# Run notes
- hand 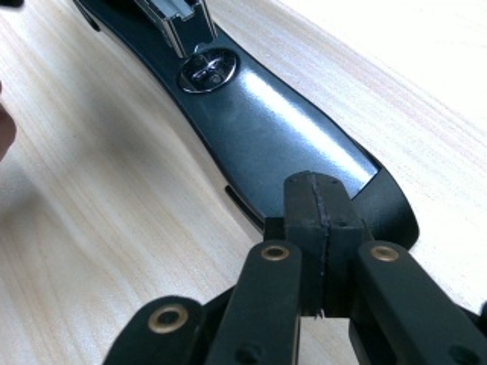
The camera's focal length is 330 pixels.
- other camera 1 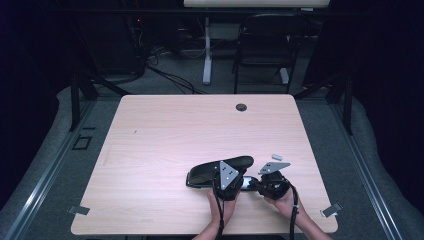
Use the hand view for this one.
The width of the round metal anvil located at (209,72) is 24 mm.
